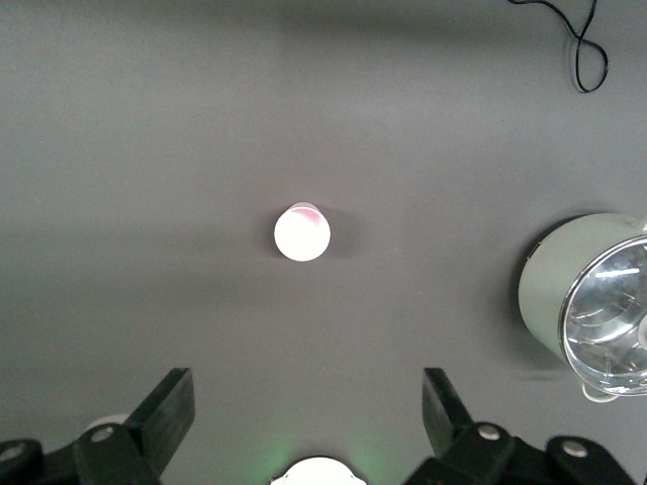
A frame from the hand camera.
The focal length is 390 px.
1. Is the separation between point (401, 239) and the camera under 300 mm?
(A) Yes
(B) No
(B) No
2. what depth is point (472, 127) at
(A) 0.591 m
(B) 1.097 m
(A) 0.591 m
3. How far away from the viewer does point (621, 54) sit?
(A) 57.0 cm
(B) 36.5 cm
(A) 57.0 cm
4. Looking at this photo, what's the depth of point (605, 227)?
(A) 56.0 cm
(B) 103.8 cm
(A) 56.0 cm
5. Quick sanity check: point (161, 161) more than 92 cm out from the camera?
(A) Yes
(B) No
(B) No
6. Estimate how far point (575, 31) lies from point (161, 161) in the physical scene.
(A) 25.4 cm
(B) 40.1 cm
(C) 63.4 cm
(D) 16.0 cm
(C) 63.4 cm
